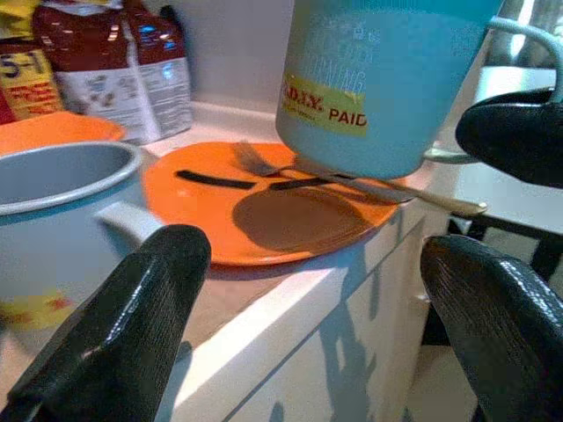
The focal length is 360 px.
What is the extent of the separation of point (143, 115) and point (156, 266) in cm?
43.5

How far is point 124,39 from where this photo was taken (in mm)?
422

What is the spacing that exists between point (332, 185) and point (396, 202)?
0.209 feet

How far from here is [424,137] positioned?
0.157 m

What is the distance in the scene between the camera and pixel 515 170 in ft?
0.516

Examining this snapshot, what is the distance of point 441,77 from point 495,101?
40 millimetres

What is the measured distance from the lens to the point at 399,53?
0.132 metres

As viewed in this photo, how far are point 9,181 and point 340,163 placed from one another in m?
0.167

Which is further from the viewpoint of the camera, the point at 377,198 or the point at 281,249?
the point at 377,198

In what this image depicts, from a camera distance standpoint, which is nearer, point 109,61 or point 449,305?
point 449,305

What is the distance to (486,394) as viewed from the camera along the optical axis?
0.244ft

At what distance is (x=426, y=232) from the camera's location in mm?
403

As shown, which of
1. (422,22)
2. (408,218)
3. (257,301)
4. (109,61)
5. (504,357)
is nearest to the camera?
(504,357)

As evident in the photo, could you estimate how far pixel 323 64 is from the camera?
0.469 ft

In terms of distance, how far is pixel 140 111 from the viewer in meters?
0.450

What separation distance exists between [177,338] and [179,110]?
465 millimetres

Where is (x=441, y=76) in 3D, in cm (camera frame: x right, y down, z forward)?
(6.1, -5.3, 14.0)

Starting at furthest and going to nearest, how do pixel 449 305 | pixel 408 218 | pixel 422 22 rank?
pixel 408 218 > pixel 422 22 > pixel 449 305

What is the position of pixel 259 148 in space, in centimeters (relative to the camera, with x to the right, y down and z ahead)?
(-2.9, -7.1, 39.6)

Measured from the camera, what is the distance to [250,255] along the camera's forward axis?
0.211m

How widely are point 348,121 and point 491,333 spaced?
101mm

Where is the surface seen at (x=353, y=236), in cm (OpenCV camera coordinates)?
(4.5, 1.6, 23.9)
